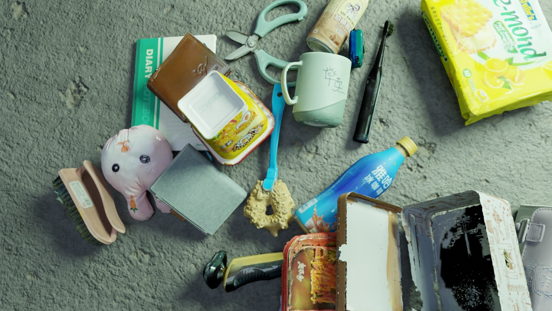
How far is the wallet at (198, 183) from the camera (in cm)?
65.1
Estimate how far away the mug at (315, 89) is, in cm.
63.1
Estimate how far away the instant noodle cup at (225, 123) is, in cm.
60.0
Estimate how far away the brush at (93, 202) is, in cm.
67.0
